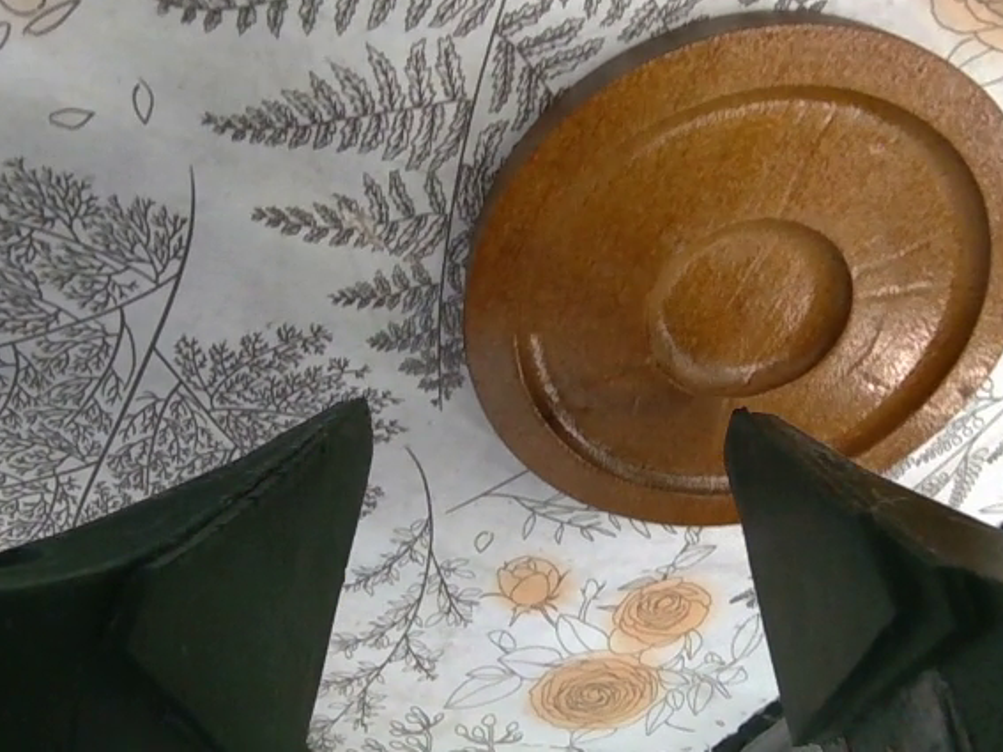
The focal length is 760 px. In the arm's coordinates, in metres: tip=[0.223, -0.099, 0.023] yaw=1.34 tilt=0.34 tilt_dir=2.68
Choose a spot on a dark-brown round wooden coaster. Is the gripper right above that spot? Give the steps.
Dark-brown round wooden coaster: at (759, 230)
Going straight down, the gripper lands at: (550, 415)
Gap right in the picture ≈ 0.038 m
Gap up in the picture ≈ 0.038 m
Picture right, in the arm's axes = (cos(yaw), sin(yaw)) = (cos(1.34), sin(1.34)) = (0.229, 0.973)
Picture up, in the arm's axes = (-sin(yaw), cos(yaw)) = (-0.973, 0.229)
Move = gap right × picture right + gap up × picture up = 0.038 × (0.229, 0.973) + 0.038 × (-0.973, 0.229) = (-0.028, 0.046) m
Goal = tip + move = (0.223, -0.099) + (-0.028, 0.046) = (0.195, -0.053) m
Distance to move = √((-0.028)² + 0.046²) = 0.054 m
Lined up (within 0.02 m)? 0.054 ≥ 0.02, so no
